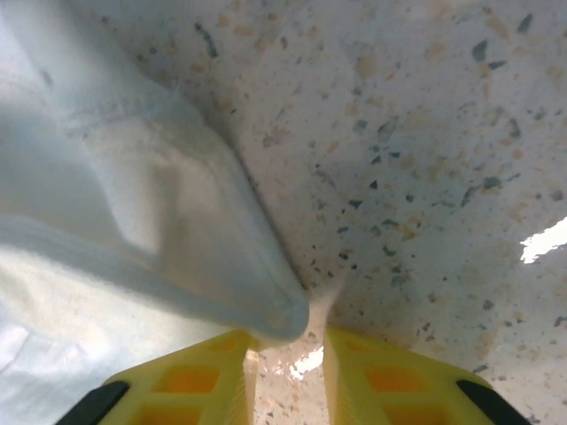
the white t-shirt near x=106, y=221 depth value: 0.090 metres
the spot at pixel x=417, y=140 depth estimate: 0.069 metres
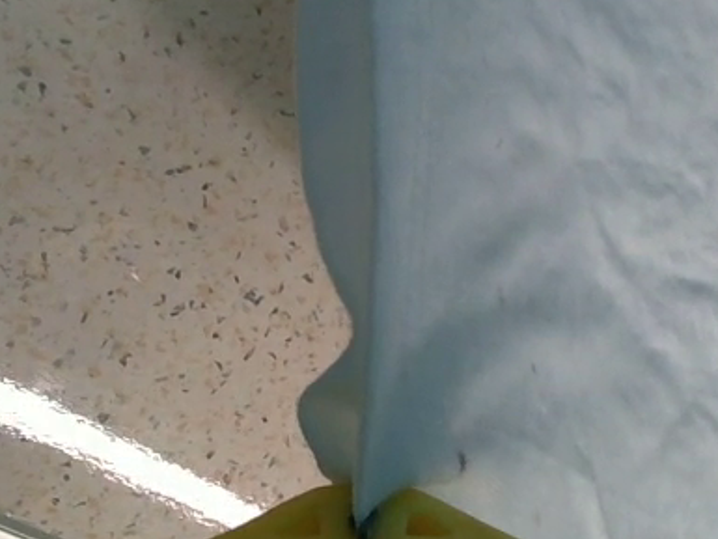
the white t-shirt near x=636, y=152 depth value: 0.258 metres
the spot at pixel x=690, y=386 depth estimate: 0.302 metres
